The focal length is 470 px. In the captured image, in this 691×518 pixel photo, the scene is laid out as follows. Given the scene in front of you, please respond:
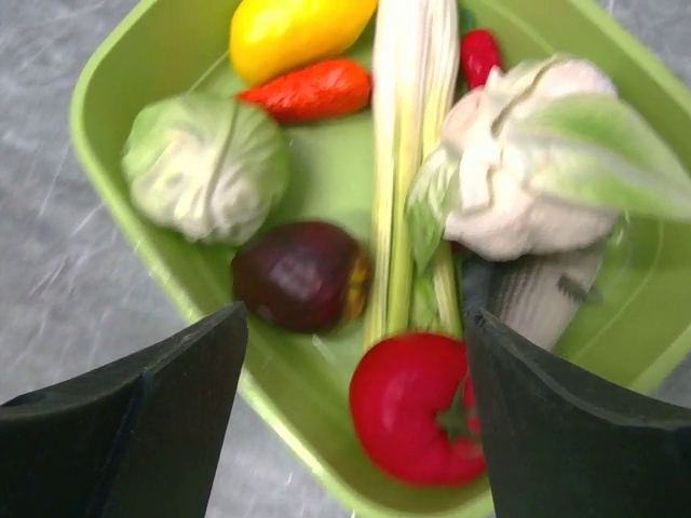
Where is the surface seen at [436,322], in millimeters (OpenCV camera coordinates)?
(58, 40, 294)

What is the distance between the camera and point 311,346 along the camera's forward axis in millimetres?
321

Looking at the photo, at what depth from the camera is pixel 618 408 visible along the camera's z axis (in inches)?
2.70

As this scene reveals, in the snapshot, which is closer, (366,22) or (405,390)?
(405,390)

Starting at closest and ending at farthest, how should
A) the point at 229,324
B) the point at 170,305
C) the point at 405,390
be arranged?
the point at 229,324
the point at 405,390
the point at 170,305

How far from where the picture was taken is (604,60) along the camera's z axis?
25.7cm

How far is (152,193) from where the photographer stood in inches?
10.70

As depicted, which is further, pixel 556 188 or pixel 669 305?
pixel 669 305

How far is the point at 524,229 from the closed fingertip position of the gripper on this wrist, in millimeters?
107

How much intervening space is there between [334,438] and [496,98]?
199 mm

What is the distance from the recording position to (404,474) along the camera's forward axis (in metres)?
0.225

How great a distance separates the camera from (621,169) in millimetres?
182

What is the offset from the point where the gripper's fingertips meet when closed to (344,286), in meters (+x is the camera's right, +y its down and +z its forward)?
(-0.003, -0.002, 0.118)

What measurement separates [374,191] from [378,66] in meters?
0.084

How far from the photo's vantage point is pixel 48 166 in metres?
0.386

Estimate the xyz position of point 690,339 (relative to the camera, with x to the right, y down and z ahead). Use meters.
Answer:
(0.168, 0.039, 0.217)

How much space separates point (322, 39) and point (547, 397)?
299mm

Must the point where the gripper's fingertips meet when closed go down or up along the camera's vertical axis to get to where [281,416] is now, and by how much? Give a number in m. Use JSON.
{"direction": "down", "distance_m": 0.064}

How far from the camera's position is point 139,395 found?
8.4 centimetres

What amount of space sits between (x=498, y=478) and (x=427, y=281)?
19.1 cm

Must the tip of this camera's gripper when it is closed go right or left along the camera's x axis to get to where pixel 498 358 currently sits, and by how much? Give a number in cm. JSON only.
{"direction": "right", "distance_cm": 3.3}

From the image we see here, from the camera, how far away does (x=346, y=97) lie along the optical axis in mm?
317

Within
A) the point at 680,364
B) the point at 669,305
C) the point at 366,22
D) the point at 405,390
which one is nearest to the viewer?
the point at 405,390

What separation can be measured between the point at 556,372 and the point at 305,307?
0.187 metres

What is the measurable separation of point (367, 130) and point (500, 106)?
134mm

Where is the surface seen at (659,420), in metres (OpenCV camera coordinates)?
(0.041, 0.021, 0.059)
